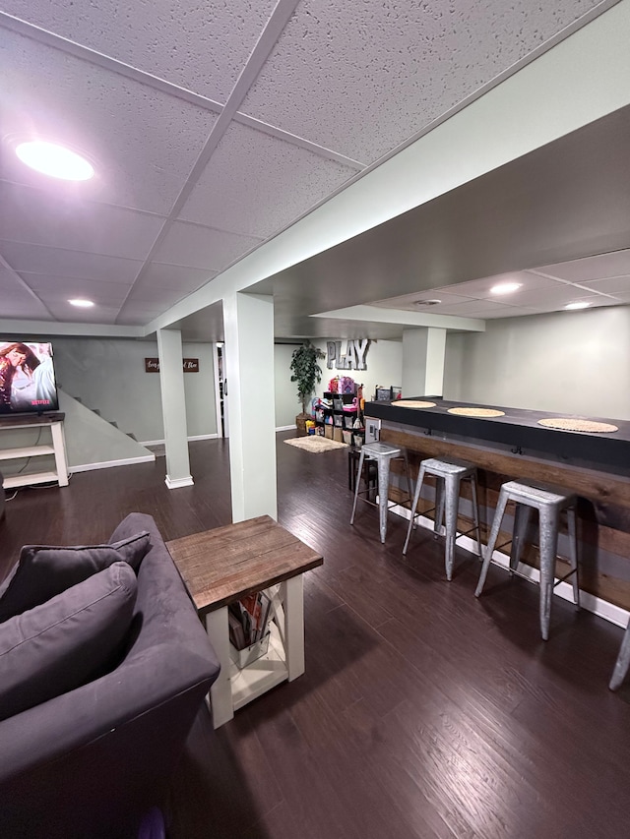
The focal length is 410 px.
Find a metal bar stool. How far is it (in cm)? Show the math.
Position in the image: (547, 538)
Edges: (526, 485), (547, 638)
Span in the image = sqrt((547 - 526)^2 + (638 - 485)^2) = 154 px
Actual span ≈ 77.9 cm
Distance from the camera = focal length * actual span / span in the image = 410 * 77.9 / 154 = 207.4 cm
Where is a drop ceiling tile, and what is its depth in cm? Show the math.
Position in the image: (261, 184)
Edges: (186, 202), (353, 170)
Span in the image = sqrt((353 - 186)^2 + (202 - 170)^2) = 170 px
Actual span ≈ 57.6 cm
Distance from the camera = focal length * actual span / span in the image = 410 * 57.6 / 170 = 138.9 cm
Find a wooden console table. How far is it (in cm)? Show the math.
Position in the image: (241, 576)
Edges: (241, 521), (255, 696)
Span in the image = sqrt((255 - 241)^2 + (696 - 521)^2) = 176 px
Actual span ≈ 74.2 cm
Distance from the camera = focal length * actual span / span in the image = 410 * 74.2 / 176 = 172.9 cm
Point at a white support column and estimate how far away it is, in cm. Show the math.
Position in the image: (251, 404)
Edges: (247, 294), (253, 516)
Span in the image = sqrt((253 - 247)^2 + (516 - 294)^2) = 222 px
Actual span ≈ 129.0 cm
Distance from the camera = focal length * actual span / span in the image = 410 * 129.0 / 222 = 238.2 cm
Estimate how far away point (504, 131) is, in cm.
104.1
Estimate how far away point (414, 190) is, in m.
1.223
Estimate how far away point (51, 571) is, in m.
1.281
